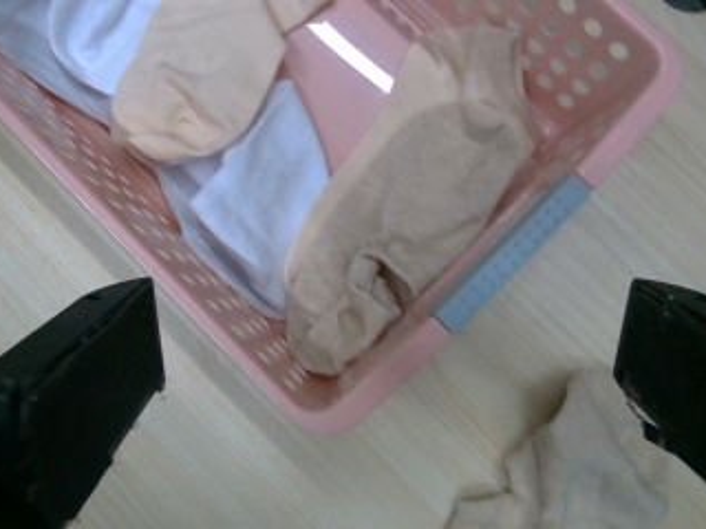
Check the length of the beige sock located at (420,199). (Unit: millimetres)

196 mm

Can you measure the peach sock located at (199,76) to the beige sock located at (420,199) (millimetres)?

132 mm

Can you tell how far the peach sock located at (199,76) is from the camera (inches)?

9.9 in

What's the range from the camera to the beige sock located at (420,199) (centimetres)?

24.5 cm

